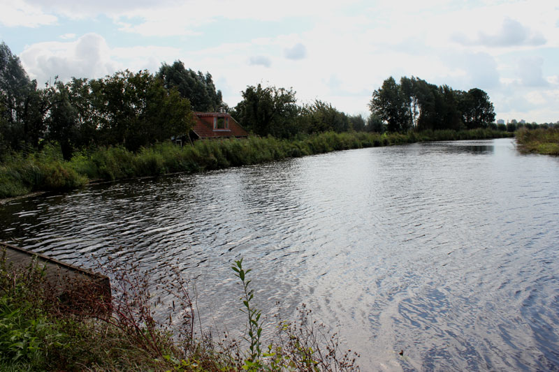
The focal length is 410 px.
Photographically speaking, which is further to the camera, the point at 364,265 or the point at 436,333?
the point at 364,265

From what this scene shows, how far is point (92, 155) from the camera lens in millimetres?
23047

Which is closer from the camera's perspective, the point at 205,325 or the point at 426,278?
the point at 205,325

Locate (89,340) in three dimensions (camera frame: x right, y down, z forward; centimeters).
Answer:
(-169, 137, 359)

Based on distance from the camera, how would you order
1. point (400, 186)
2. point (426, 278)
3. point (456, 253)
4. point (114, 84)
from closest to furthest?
point (426, 278), point (456, 253), point (400, 186), point (114, 84)

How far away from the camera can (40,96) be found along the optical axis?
41125mm

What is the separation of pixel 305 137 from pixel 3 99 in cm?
3139

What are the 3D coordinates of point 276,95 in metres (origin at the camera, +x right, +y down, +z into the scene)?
(-0.39, -11.13, 49.66)

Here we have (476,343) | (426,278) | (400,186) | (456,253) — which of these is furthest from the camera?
(400,186)

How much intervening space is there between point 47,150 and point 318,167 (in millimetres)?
15888

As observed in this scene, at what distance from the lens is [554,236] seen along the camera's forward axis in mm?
8570

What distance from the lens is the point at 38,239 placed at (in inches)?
368

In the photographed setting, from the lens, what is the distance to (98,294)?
4.52 m

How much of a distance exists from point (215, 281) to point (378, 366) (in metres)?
3.11

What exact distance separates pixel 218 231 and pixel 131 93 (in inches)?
981

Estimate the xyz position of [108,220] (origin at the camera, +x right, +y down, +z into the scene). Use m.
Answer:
(-4.84, 0.97, 11.47)

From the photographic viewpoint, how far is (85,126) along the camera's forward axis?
1325 inches

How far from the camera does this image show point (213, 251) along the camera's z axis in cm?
818

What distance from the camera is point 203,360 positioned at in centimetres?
331

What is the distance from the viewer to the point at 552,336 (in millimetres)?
4703

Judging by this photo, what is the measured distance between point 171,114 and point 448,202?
82.9 ft

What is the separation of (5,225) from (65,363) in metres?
9.69
